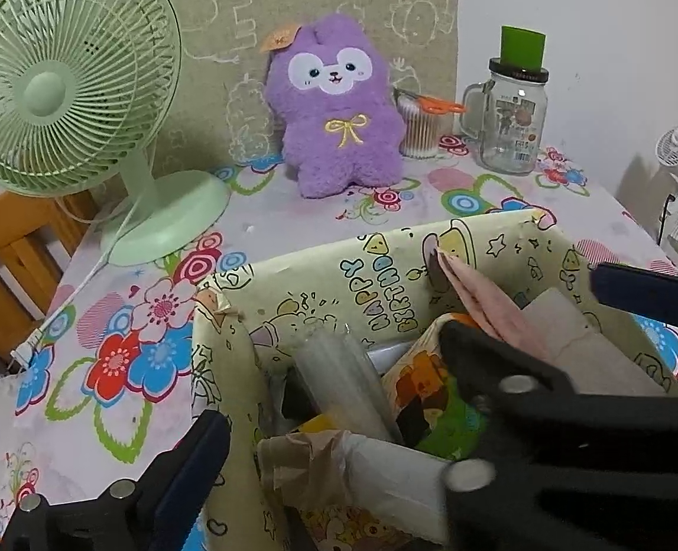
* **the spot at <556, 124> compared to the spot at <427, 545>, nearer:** the spot at <427, 545>
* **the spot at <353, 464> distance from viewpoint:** 12 cm
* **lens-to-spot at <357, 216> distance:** 37 cm
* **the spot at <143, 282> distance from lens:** 33 cm
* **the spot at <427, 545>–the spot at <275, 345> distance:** 13 cm
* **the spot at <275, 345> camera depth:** 20 cm
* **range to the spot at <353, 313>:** 20 cm
